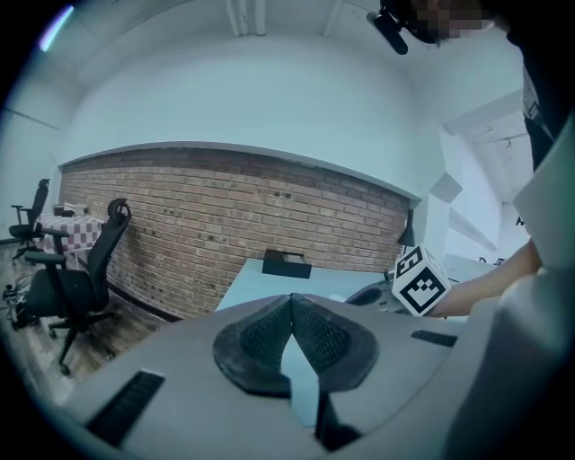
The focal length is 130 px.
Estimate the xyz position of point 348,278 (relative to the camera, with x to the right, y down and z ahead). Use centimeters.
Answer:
(37.5, 31.5, 78.9)

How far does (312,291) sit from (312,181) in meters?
0.669

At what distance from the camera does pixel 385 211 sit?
0.934 m

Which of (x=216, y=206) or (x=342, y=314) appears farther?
(x=216, y=206)

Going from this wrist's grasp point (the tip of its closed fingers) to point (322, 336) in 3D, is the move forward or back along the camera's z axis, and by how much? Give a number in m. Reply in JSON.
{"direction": "back", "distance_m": 0.042}

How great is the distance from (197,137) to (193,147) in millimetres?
122

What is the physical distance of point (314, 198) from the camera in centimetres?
87.5

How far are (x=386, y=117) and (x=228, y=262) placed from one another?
1607 mm

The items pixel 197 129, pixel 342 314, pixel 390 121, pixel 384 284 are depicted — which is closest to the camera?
pixel 342 314

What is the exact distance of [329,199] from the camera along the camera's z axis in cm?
88.5

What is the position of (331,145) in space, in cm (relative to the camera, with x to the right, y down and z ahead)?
(25.5, -50.0, 72.1)

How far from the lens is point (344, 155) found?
0.734m

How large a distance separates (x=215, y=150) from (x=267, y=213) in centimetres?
57.3

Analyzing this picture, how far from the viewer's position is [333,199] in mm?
888

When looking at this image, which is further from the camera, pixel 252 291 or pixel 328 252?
pixel 328 252

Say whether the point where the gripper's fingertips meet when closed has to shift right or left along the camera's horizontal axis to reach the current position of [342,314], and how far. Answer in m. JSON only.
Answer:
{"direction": "right", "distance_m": 0.022}

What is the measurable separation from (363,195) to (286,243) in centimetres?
65.7

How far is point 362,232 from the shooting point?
0.924 m

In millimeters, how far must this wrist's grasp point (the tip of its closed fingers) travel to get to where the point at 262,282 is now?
512

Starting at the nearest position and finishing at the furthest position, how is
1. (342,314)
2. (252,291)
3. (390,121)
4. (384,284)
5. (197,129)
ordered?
(342,314)
(384,284)
(252,291)
(197,129)
(390,121)

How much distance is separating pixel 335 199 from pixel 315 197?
141 mm

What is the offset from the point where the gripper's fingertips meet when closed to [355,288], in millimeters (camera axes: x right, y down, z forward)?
(347, 270, 536)

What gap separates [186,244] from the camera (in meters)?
0.814

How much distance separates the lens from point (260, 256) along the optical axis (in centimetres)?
87.0

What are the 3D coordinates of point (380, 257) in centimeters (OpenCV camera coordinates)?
(73.4, 23.4, 95.4)

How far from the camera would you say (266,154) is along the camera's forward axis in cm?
76.7

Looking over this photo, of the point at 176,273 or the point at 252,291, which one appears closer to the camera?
the point at 252,291
